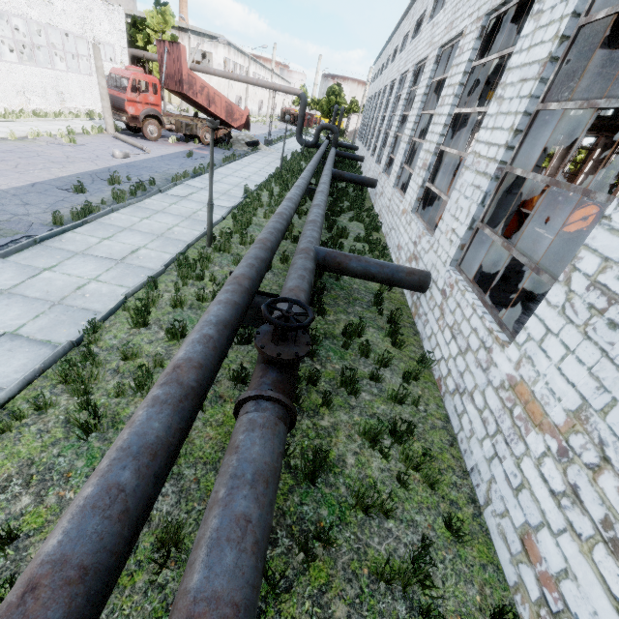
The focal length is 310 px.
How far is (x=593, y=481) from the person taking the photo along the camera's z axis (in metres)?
2.89

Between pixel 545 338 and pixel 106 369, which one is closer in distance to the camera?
pixel 545 338

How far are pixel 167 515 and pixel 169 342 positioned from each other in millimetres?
2962

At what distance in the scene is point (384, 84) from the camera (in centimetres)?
2698

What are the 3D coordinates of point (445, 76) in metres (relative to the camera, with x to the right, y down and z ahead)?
(4.66, -7.97, 10.61)

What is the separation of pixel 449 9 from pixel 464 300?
12481mm

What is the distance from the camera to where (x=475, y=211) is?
6215 millimetres

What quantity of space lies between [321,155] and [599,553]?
2640 centimetres

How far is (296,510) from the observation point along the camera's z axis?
3.77 m

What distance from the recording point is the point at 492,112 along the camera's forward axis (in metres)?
6.39

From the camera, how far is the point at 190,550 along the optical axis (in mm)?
3236

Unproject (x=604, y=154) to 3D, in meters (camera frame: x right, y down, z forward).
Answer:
(23.75, -12.48, 24.88)

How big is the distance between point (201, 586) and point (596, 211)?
95.0ft

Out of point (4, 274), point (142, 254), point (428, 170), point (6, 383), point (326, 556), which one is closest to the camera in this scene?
point (326, 556)

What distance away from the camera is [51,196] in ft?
33.2

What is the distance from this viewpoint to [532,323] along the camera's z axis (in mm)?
4059

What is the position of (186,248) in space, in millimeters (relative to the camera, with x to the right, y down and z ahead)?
(-3502, -1744, 8789)

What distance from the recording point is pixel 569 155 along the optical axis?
94.2 feet

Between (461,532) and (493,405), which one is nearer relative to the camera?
(461,532)

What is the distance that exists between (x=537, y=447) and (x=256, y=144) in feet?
97.5

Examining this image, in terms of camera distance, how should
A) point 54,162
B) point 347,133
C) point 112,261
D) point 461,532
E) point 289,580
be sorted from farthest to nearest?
point 347,133, point 54,162, point 112,261, point 461,532, point 289,580

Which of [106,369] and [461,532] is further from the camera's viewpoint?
[106,369]

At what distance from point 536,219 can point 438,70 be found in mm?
18064
